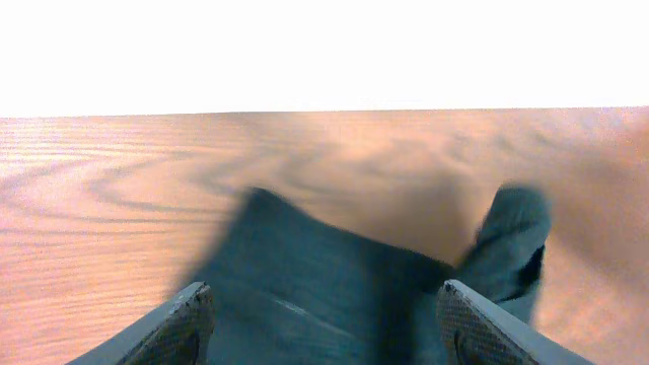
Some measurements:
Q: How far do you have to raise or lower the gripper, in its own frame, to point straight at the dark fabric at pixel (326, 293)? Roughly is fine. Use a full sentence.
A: The gripper's vertical error to the dark fabric at pixel (326, 293), expressed in its own frame, is 0.18m down.
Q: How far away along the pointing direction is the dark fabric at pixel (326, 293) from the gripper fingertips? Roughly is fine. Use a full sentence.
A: Along the gripper's pointing direction, the dark fabric at pixel (326, 293) lies ahead of the fingertips by 0.18m.
